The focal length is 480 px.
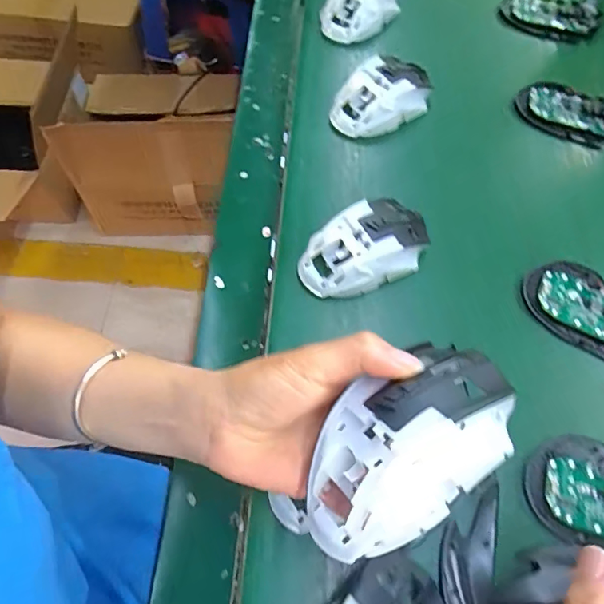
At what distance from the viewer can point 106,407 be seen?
10.98 inches

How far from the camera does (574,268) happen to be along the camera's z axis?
0.419 metres

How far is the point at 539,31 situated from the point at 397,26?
0.171 metres

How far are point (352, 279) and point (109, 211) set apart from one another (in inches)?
36.57

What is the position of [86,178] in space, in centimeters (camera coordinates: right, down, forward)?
(-46.9, -26.9, 105.4)

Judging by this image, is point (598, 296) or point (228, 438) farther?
point (598, 296)

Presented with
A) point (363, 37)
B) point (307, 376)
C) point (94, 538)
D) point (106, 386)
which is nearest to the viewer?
point (307, 376)

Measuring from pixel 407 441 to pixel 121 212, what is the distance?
108.5 cm

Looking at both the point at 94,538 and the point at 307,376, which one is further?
the point at 94,538

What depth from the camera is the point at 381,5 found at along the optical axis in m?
0.520

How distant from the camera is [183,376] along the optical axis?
0.267 metres

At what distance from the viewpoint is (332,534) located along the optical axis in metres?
0.219

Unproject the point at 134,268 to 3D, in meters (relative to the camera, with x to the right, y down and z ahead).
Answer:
(-0.414, -0.082, 1.196)

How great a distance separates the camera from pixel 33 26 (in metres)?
1.234

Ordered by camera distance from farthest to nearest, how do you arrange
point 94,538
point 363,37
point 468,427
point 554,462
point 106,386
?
point 363,37
point 94,538
point 554,462
point 106,386
point 468,427

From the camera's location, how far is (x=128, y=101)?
4.230ft

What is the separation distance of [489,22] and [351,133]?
26.4cm

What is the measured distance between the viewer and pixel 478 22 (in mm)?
579

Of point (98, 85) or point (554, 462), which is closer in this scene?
point (554, 462)

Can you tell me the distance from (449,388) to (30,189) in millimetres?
1161

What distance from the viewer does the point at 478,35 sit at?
56.9 cm

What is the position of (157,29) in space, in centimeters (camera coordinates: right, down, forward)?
(-37.8, -71.3, 126.8)

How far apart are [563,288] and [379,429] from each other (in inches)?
10.64
